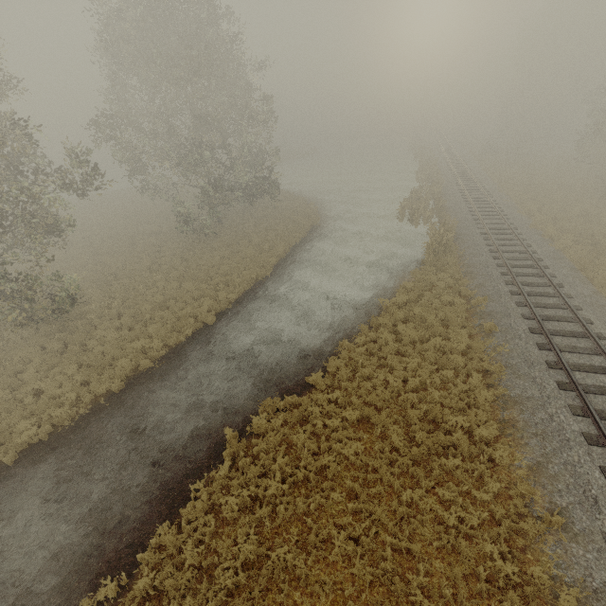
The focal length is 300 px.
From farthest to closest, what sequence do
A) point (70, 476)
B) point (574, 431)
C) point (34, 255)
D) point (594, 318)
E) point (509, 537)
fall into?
point (34, 255), point (594, 318), point (70, 476), point (574, 431), point (509, 537)

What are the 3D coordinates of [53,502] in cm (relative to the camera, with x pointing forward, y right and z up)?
(941, -775, -619)

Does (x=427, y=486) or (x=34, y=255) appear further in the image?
(x=34, y=255)

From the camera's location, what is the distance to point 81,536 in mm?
8539

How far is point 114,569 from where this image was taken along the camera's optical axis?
7781 mm

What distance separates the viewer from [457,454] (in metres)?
9.25

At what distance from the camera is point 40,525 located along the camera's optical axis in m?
8.91

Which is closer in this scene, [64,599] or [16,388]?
[64,599]

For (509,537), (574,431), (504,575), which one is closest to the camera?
(504,575)

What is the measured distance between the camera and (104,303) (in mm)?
18250

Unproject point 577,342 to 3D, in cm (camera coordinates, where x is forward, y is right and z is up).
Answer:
(1178, 1066, -153)

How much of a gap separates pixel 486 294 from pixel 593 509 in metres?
9.84

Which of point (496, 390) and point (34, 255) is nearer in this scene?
point (496, 390)

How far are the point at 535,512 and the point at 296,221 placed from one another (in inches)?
967

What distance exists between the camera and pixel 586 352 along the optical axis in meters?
11.2

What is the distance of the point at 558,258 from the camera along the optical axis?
17531mm

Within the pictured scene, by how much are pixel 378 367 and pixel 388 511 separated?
5357 mm

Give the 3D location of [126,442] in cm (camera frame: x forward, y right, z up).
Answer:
(1090, -635, -502)

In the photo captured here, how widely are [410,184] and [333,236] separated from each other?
747 inches

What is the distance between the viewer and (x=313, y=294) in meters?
18.2

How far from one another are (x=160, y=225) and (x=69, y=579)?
92.9 ft

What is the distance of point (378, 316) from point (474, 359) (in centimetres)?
479
